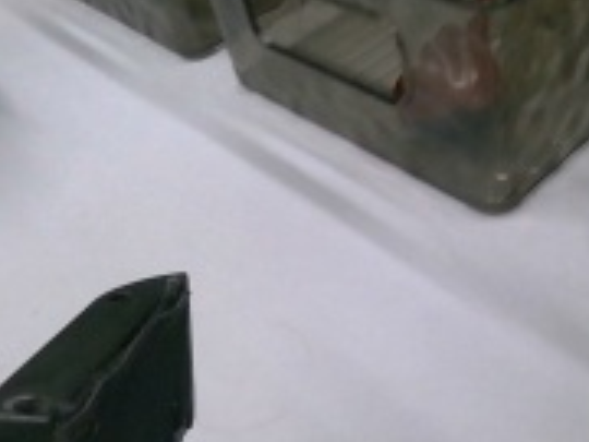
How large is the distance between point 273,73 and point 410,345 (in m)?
0.134

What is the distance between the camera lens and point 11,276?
0.264 meters

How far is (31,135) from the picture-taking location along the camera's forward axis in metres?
0.330

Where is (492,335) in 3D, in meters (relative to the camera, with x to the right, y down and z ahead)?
(0.056, 0.032, 0.195)

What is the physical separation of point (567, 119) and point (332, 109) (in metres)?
0.086

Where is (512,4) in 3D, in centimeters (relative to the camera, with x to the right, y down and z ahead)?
(5.7, -5.6, 18.4)

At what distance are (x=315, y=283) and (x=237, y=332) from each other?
2.9 centimetres

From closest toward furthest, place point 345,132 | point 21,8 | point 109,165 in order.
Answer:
point 345,132 → point 109,165 → point 21,8

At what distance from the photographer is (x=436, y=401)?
0.606ft

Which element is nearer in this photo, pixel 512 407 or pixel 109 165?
pixel 512 407

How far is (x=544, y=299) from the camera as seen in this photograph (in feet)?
0.651

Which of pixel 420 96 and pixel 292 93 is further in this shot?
pixel 292 93

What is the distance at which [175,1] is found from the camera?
0.328 meters

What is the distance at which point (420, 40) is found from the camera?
0.670ft

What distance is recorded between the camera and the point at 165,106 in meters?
0.323

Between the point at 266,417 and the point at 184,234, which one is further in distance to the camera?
the point at 184,234

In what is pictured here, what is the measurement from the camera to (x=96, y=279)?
0.827ft

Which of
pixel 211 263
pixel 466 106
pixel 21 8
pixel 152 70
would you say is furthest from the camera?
pixel 21 8

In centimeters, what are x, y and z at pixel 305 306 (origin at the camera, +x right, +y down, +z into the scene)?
(0.4, 2.6, 22.0)

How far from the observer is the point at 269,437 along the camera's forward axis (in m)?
0.190

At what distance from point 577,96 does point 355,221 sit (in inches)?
3.29

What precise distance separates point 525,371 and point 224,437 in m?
0.083

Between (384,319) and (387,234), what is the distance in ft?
0.117
